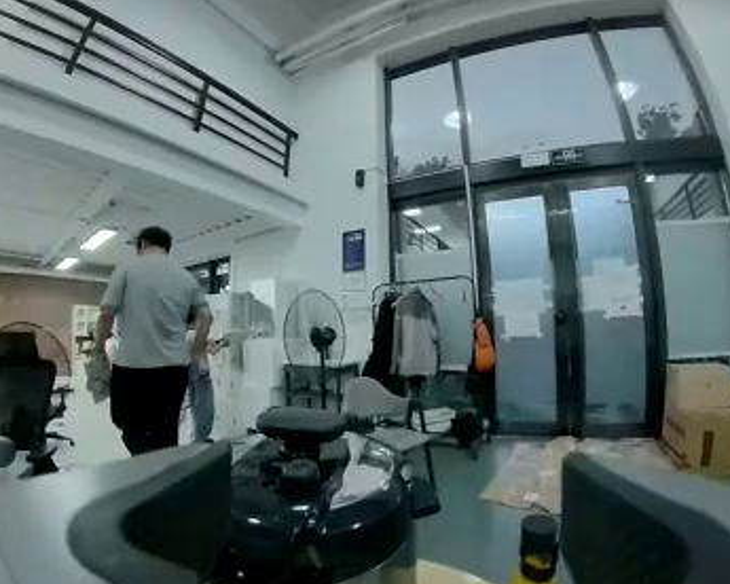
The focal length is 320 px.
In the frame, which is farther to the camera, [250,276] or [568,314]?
[250,276]

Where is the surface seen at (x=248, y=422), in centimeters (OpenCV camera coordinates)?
(-130.7, 143.1, 332.9)

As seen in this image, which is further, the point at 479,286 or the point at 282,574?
the point at 479,286

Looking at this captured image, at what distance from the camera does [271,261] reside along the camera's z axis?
4.003 metres

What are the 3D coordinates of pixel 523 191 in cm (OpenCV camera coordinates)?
(152.7, -99.1, 281.1)

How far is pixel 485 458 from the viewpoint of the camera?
2.294m

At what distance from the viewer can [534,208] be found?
2755 mm

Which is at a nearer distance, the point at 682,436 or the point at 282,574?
the point at 282,574

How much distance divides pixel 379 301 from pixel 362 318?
25.7 cm

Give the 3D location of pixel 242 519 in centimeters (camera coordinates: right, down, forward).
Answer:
(-9.5, 16.9, 20.4)

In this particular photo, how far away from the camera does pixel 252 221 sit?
416.3 centimetres

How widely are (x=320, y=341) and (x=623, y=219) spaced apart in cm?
290.2

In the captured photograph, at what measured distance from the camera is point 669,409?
182.5 cm

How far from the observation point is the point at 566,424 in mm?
2465

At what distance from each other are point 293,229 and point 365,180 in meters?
1.093

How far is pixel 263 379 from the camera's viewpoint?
3.238 metres

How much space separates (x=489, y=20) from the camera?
281.1 centimetres

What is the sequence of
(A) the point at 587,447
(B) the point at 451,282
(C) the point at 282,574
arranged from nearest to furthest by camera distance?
(C) the point at 282,574 < (A) the point at 587,447 < (B) the point at 451,282

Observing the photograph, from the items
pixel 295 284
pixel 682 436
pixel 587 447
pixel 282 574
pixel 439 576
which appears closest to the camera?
pixel 282 574

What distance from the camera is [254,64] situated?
348.9 centimetres

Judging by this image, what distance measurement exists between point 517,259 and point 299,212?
2.492 metres

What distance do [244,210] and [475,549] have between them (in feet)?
11.157

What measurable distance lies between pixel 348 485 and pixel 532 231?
305.7 centimetres
